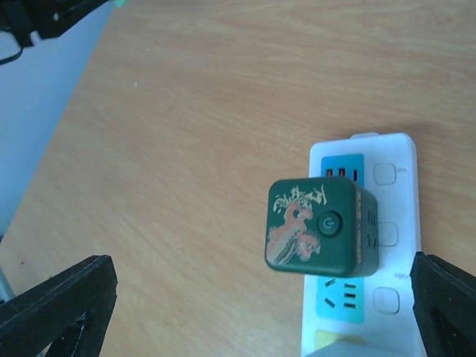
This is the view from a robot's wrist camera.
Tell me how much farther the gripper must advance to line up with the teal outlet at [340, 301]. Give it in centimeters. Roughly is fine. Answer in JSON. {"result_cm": 8}
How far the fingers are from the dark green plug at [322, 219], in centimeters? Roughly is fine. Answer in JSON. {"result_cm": 9}
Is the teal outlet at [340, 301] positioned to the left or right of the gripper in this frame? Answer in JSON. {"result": "right"}
